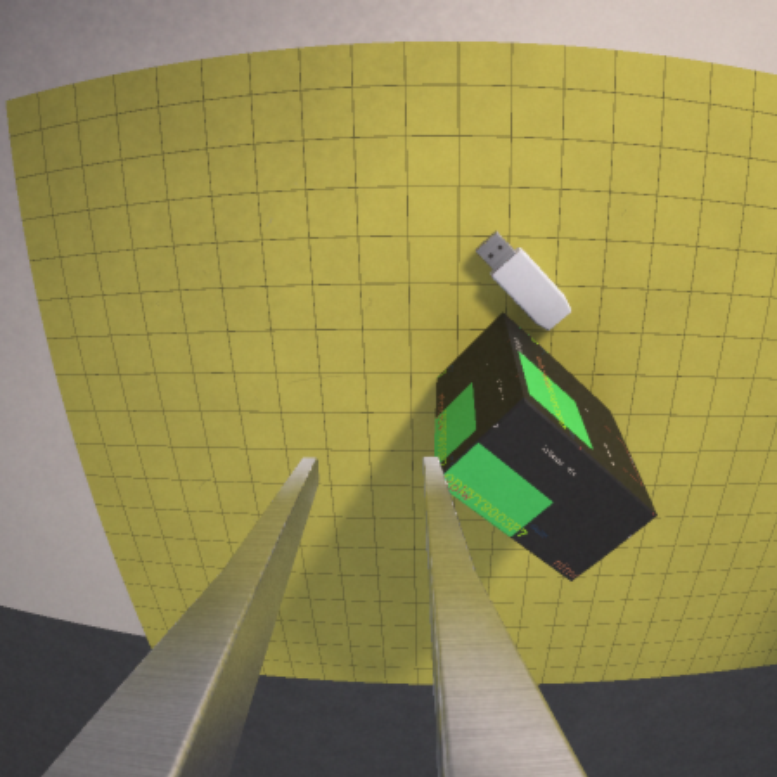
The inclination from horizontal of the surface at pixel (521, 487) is 0 deg.
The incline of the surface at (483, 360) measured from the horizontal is 90 deg.
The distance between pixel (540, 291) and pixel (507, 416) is 8 centimetres.
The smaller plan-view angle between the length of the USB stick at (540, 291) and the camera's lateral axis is 44 deg.
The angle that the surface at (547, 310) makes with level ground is 2 deg.
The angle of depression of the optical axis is 63 deg.
